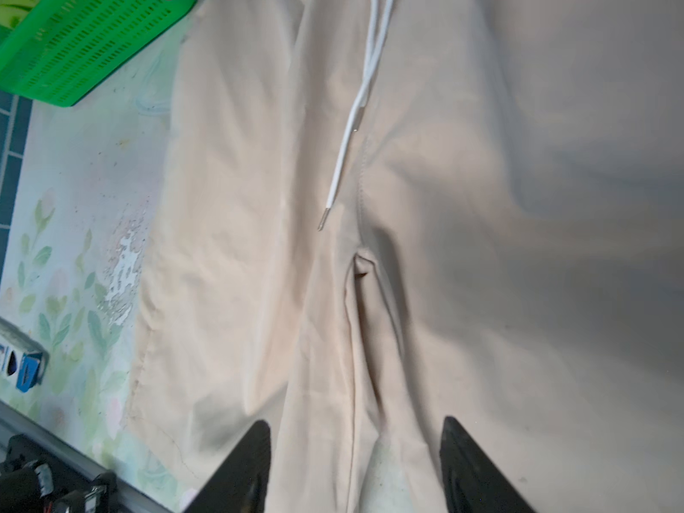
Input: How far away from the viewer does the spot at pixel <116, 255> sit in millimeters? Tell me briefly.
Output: Maybe 377mm.
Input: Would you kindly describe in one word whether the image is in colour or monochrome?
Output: Colour
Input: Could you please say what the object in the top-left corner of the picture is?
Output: It is a green plastic basket with small slots in its sides.
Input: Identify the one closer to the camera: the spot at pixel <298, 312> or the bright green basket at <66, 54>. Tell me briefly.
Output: Going with the spot at pixel <298, 312>.
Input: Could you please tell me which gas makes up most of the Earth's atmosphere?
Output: Nitrogen
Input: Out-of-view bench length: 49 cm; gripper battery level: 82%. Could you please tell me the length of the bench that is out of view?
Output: The out-of-view bench is 49 cm long.
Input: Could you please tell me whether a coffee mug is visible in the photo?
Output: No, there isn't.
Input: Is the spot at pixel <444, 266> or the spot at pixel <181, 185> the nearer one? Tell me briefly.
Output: Going with the spot at pixel <444, 266>.
